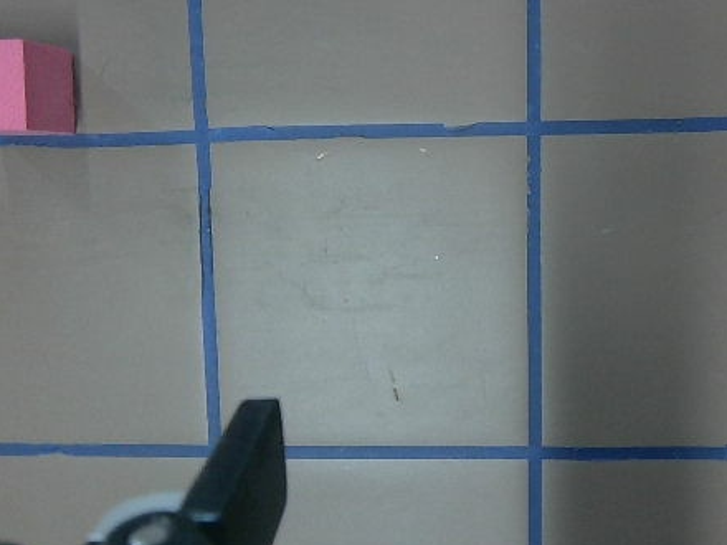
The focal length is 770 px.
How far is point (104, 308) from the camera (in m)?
0.577
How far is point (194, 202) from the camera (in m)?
0.566
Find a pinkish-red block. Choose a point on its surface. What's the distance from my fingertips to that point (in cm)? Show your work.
Where the fingertips would meet: pixel (515, 409), depth ≈ 15.9 cm
Pinkish-red block: pixel (0, 85), depth ≈ 50.6 cm
Ahead = object depth − fingertip depth = 50.6 − 15.9 = 34.7 cm
Right of the fingertips ≈ -31.3 cm
Down from the fingertips ≈ -12.9 cm
Distance = √(ahead² + right² + down²) = √(34.7² + (-31.3)² + (-12.9)²) = 48.5 cm
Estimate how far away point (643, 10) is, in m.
0.536
